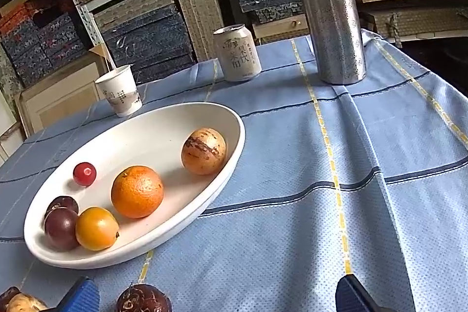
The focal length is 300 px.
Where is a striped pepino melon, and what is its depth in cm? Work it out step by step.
Location: (203, 151)
Edges: (193, 174), (217, 131)
Apparent size = √((217 − 193)² + (174 − 131)²) = 49 px
Real size ≈ 4.4 cm
Depth = focal length × real size / apparent size = 300 × 4.4 / 49 = 26.9 cm
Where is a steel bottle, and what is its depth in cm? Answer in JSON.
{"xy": [332, 8], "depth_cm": 30.6}
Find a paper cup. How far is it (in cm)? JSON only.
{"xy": [119, 91], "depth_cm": 50.3}
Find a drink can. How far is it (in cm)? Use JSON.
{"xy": [237, 53], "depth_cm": 43.9}
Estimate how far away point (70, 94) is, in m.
1.310
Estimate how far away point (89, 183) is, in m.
0.344
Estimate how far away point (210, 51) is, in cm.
129.1
